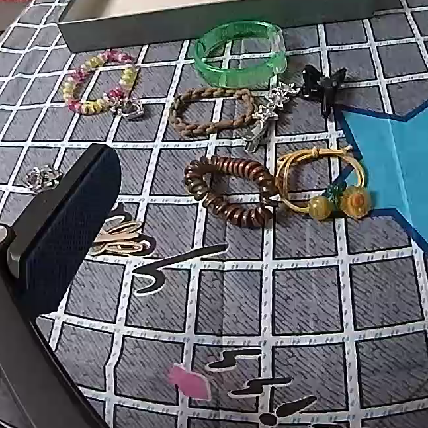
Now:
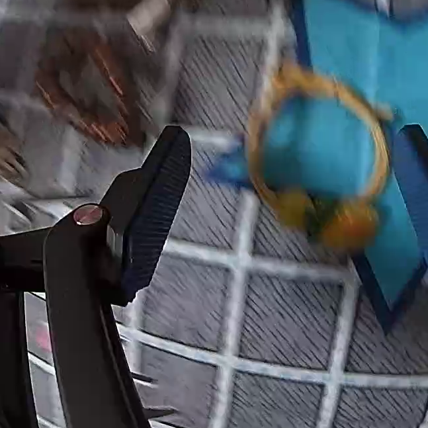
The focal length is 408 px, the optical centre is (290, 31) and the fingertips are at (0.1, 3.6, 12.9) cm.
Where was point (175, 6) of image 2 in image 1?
[266, 131]
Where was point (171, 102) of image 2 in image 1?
[274, 182]
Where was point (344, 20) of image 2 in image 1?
[371, 123]
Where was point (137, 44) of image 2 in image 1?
[241, 154]
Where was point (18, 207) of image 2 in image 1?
[144, 272]
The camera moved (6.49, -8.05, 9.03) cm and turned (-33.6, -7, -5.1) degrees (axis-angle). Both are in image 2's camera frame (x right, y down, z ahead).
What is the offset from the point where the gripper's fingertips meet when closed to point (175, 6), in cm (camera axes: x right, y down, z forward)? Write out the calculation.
Match in image 1: (266, 131)
Lens distortion: small
Without the rotation = (266, 131) rotated by (33.6, 7, 5.1) degrees = (320, -116)
Disparity in x = 320 - 175 = 145 px
Pixels from centre = 320 - 290 = 30 px
Depth = (focal length * move right - pixels from centre * move ahead) / disparity = (408 * 6.49 - 30 * 9.03) / 145 = (2647.92 - 270.9) / 145 = 2377.02 / 145 = 16.4 cm
Right of the camera = (x - centre x) * depth / focal length = (175 - 290) * 16.4 / 408 = -4.6 cm
Down from the camera = (y - centre y) * depth / focal length = (6 - 31) * 16.4 / 408 = -1.0 cm
Offset = (right, down, depth) - fingertips = (-4.6, -1.0, 16.4) - (0.1, 3.6, 12.9) = (-4.7, -4.6, 3.5) cm
Between the fingers? no
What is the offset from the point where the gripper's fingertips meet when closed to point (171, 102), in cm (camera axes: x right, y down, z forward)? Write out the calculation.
Match in image 1: (274, 182)
Lens distortion: small
Without the rotation = (274, 182) rotated by (33.6, 7, 5.1) degrees = (323, -65)
Disparity in y = -65 - 102 = -167 px
Pixels from centre = -65 - 31 = -96 px
Depth = (focal length * move down - pixels from centre * move ahead) / disparity = (408 * (-8.05) - (-96) * 9.03) / (-167) = (-3284.4 - (-866.88)) / (-167) = -2417.52 / (-167) = 14.5 cm
Right of the camera: about -4.4 cm
Down from the camera: about 2.6 cm
Offset = (right, down, depth) - fingertips = (-4.4, 2.6, 14.5) - (0.1, 3.6, 12.9) = (-4.5, -1.0, 1.6) cm
Between the fingers? no
